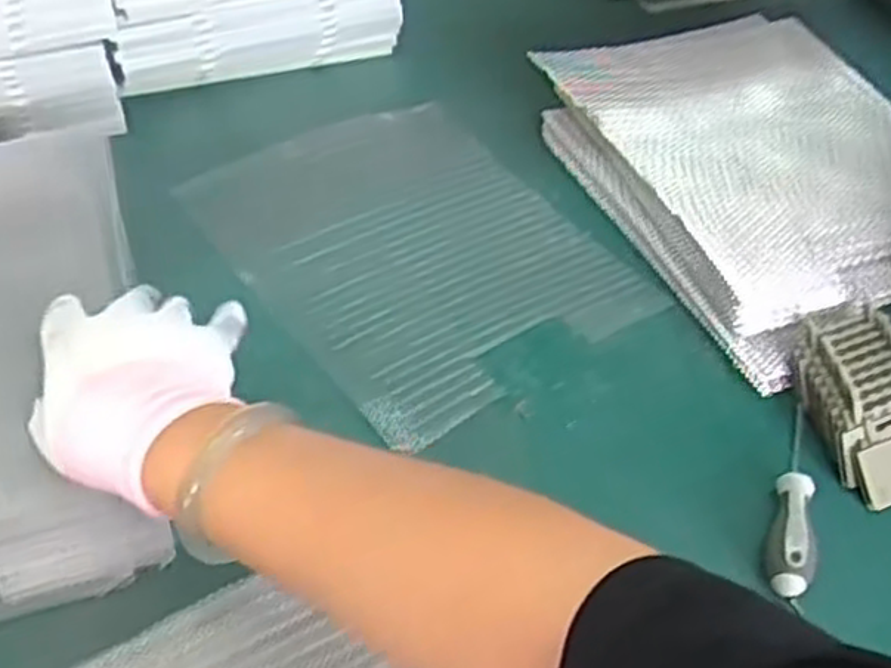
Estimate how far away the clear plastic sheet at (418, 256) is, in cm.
81.3
